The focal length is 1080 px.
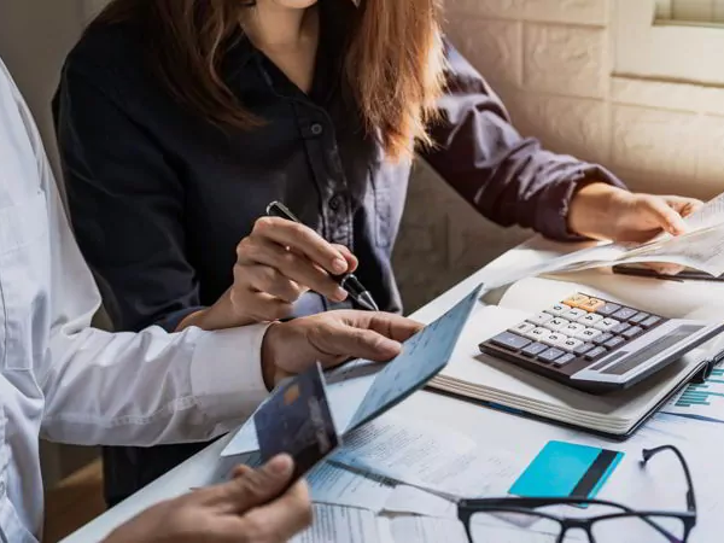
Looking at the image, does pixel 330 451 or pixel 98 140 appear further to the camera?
pixel 98 140

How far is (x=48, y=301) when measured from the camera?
1010 millimetres

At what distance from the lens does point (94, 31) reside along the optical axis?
1.23 metres

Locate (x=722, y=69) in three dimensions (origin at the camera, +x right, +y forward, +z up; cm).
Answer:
(47, 140, 26)

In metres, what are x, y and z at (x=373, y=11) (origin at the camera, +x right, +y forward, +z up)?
(0.01, 1.30, 0.31)

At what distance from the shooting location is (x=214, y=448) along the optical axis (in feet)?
2.99

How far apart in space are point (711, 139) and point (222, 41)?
0.66m

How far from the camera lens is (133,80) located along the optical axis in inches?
47.4

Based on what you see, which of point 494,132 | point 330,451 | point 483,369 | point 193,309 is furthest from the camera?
point 494,132

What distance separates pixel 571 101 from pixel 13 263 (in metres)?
0.86

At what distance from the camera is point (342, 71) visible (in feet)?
4.37

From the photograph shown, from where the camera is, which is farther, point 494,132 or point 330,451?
point 494,132

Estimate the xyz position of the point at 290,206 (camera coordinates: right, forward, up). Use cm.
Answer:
(-9, 129, 8)

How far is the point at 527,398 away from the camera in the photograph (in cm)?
93

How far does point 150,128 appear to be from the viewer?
1.21m

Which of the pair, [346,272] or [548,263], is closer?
[346,272]

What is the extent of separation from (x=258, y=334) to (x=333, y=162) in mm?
336

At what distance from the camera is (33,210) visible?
0.99 metres

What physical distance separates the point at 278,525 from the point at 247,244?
0.38m

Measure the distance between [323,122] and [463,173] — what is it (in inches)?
10.8

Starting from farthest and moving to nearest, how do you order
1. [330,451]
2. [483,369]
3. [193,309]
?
[193,309] > [483,369] > [330,451]

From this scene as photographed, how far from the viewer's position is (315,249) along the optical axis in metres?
1.00

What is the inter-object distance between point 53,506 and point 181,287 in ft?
2.70
